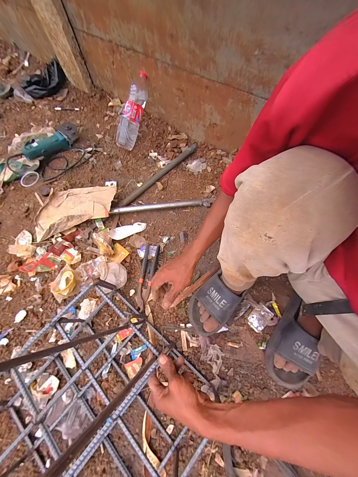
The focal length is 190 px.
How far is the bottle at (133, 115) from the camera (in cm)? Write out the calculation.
Edge pixels: (143, 71), (122, 148)
Real size ≈ 36.4 cm
Apparent size = sqrt((143 - 122)^2 + (148 - 71)^2) = 80 px
Depth = focal length * real size / apparent size = 190 * 36.4 / 80 = 86.5 cm
